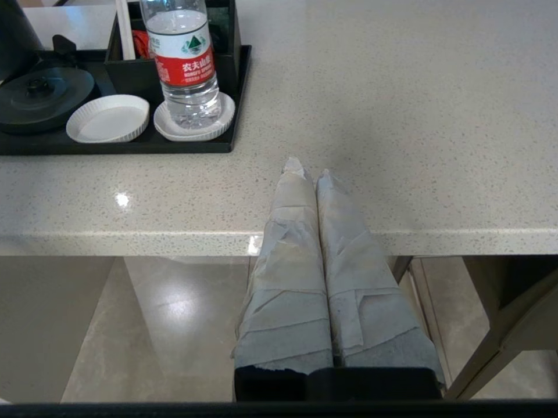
I'd like the distance from the camera to the flat black tray at column 76, row 148. [centimeters]
38.1cm
the depth at the point at column 131, row 154 in centimeters?
38.2cm
Depth to the point at column 457, row 278, please. [centimeters]
118.1cm
What's the camera depth reading for the point at column 57, row 70 in centimeters?
47.3cm
is the point at column 32, row 334 further away than 50cm from cam
(Y/N)
Y
